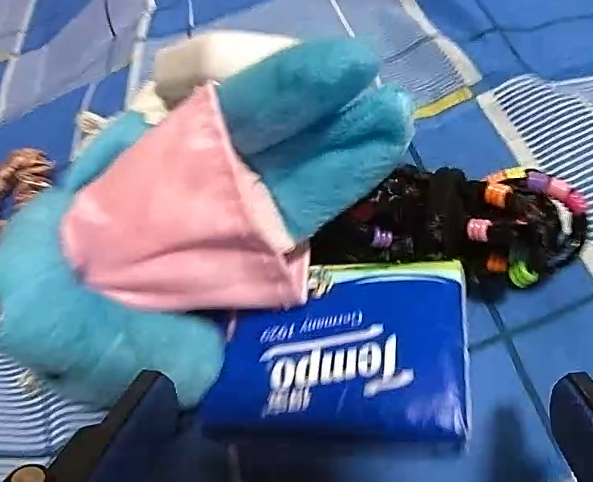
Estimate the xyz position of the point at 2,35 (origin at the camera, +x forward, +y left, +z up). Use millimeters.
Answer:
(452, 342, 226)

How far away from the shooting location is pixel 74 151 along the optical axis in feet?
0.84

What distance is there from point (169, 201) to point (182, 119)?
0.02 metres

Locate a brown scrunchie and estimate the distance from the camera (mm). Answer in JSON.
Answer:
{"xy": [3, 187], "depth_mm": 237}

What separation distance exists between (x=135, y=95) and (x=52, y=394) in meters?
0.17

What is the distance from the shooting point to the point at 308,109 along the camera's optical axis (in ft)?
0.39

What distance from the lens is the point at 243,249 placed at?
0.404 feet

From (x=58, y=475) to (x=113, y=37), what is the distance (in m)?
0.38

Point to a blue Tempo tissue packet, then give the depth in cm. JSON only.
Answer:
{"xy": [347, 357], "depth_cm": 12.6}

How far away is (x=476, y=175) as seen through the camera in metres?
0.18

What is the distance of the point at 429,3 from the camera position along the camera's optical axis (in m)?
0.25

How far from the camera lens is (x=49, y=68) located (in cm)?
40.2

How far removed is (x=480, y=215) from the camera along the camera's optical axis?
142 mm

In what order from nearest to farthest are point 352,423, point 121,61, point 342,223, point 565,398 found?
point 565,398 → point 352,423 → point 342,223 → point 121,61

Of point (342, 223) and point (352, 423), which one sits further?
point (342, 223)

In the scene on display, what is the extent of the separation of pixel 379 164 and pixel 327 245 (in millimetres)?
35

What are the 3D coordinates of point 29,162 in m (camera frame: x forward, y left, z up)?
(0.241, 0.148, 0.042)

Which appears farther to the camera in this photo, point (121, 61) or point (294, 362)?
point (121, 61)

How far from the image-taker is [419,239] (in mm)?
147
